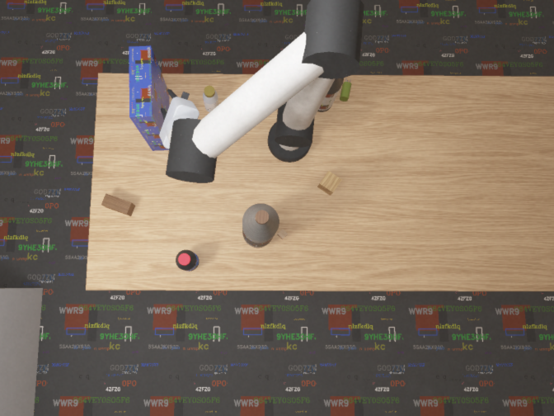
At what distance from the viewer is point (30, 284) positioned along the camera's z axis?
185.8cm

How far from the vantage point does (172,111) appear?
39.66 inches

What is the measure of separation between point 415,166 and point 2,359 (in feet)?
4.849

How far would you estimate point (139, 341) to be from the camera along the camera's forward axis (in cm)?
185.4

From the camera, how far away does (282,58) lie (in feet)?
2.658

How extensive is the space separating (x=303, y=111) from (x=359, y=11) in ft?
0.971

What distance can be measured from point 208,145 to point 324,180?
52.0 cm

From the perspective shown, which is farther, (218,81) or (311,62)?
(218,81)

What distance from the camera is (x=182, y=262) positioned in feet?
3.935

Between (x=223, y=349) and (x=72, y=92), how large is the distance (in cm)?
127.0

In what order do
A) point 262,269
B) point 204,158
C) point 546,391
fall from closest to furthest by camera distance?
point 204,158 → point 262,269 → point 546,391

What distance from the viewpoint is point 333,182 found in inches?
52.52

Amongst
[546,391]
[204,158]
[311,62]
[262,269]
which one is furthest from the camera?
[546,391]

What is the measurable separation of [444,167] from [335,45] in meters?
0.782

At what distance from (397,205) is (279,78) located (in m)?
0.701

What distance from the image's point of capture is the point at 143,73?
3.613 ft

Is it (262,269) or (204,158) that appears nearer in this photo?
(204,158)

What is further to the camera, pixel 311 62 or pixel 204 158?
pixel 204 158

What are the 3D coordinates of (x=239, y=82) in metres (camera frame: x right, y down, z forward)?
(-0.113, -0.375, 1.411)

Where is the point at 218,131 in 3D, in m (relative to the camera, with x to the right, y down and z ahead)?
(-0.109, -0.142, 0.871)

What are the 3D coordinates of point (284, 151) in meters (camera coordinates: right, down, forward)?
(0.022, -0.161, 1.350)

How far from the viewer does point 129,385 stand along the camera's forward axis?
1824 mm

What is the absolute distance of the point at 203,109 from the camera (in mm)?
1390
